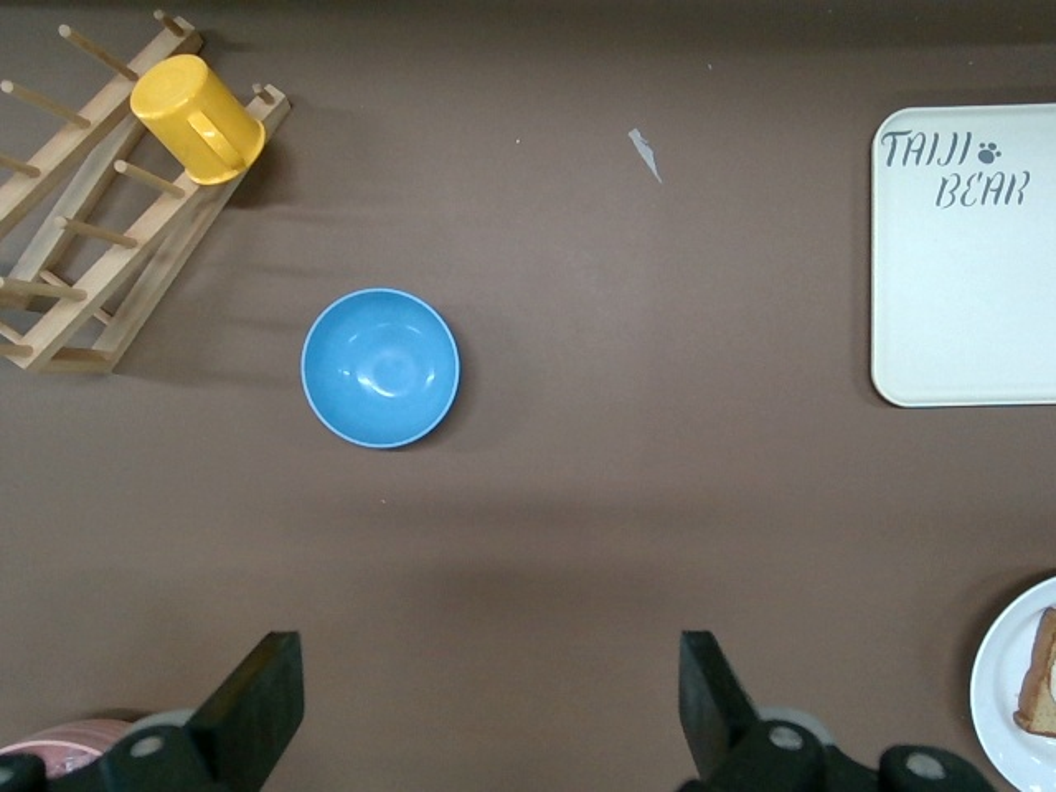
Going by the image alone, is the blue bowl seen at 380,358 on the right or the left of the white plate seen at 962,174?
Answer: left
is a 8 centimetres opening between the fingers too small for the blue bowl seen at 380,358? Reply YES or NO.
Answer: YES
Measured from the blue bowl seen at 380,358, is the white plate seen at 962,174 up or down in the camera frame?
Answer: up
